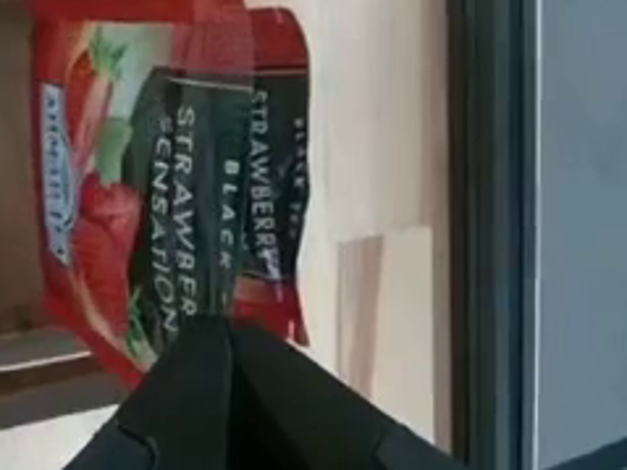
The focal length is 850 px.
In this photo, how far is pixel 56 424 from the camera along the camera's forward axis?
9.05 inches

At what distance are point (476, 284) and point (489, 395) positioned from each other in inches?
1.54

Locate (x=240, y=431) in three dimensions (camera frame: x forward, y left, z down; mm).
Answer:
(88, 8, 20)

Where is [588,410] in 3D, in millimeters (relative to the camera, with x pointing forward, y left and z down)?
(1799, -516, 337)

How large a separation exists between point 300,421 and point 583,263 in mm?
1708

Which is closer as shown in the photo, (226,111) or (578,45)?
(226,111)

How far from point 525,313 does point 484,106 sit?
7.4 centimetres

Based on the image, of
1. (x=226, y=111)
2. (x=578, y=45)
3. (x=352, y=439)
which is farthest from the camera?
(x=578, y=45)

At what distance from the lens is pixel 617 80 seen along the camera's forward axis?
1.69 meters

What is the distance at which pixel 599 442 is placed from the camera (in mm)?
1834

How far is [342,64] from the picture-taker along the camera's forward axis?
10.67 inches

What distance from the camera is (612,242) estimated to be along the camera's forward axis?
1755mm

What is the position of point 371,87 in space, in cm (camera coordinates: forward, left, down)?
(28.0, -1.7, -4.7)

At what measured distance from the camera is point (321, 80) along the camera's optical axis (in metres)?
0.27

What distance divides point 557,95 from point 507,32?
1366mm

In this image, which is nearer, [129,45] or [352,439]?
[352,439]

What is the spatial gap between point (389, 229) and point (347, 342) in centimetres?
4.0

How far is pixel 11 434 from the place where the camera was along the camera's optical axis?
8.76 inches

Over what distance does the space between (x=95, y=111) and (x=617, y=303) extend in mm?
1781

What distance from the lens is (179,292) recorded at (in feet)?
0.39

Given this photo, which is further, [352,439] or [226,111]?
[226,111]

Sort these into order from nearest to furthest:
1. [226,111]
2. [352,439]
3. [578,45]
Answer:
[352,439], [226,111], [578,45]

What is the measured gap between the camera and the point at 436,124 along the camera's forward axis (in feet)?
0.99
